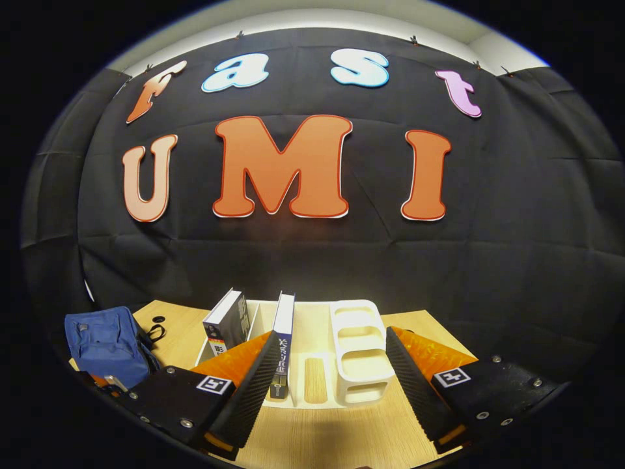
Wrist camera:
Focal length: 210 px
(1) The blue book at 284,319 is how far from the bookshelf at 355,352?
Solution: 15.0 cm
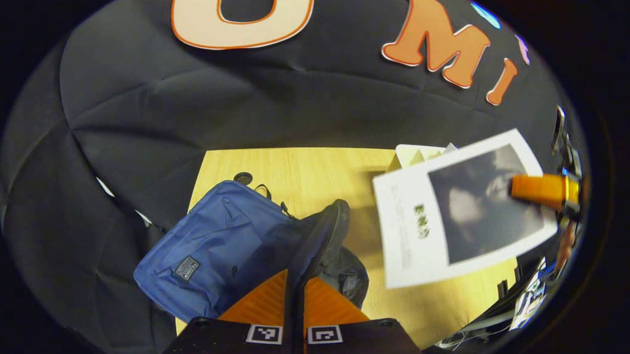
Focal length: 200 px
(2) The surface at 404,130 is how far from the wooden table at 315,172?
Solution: 36.0 cm
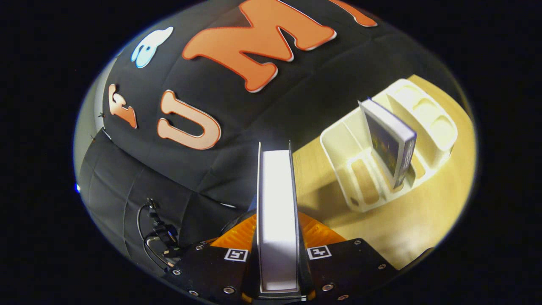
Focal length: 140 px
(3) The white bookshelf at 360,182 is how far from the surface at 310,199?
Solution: 21.4 cm
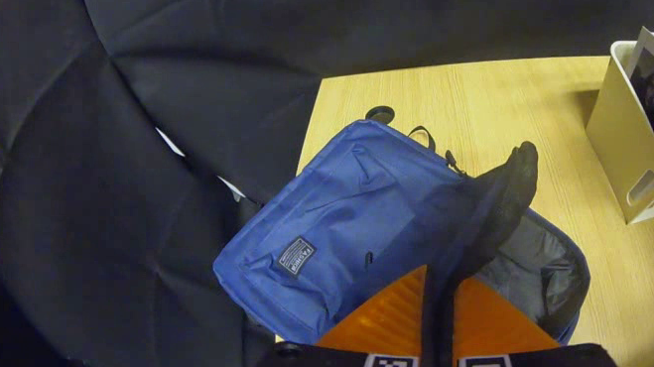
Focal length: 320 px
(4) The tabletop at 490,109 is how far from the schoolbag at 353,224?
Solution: 36.0 cm
